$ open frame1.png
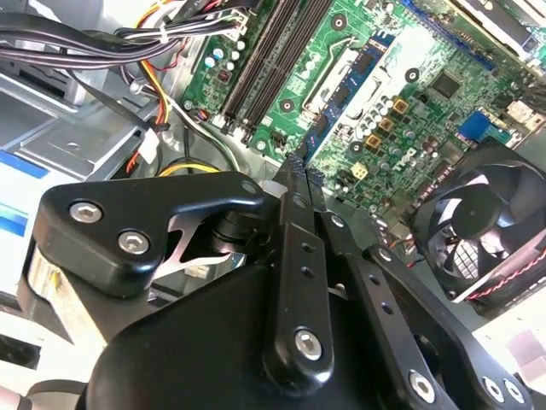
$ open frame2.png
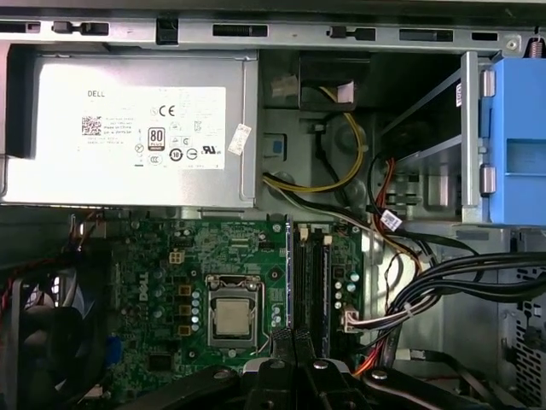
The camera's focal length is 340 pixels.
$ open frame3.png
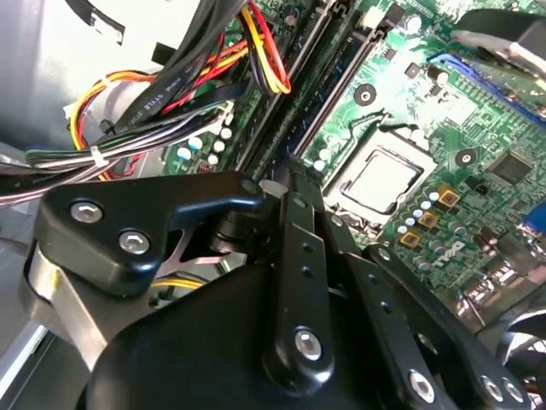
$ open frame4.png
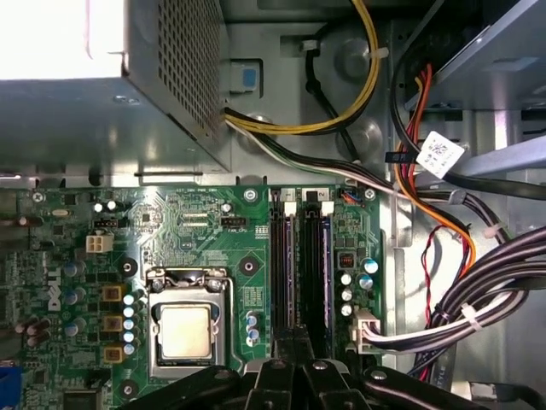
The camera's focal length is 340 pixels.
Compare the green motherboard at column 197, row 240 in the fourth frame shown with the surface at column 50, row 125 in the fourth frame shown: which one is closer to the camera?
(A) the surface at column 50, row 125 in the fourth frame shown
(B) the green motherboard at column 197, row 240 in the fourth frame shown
A
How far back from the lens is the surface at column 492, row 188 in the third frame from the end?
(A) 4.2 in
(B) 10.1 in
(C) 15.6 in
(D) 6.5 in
D
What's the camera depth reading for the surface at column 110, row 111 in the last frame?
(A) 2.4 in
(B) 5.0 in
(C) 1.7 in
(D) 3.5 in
D
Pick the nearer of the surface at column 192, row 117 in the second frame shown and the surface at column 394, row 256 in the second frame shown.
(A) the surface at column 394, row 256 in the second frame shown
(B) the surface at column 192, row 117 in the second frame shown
B
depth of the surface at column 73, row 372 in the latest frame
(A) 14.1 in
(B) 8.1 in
B
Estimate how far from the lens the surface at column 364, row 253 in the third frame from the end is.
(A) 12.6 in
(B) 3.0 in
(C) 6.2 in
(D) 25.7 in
A
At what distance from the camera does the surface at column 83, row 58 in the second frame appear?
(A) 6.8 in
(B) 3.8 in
A
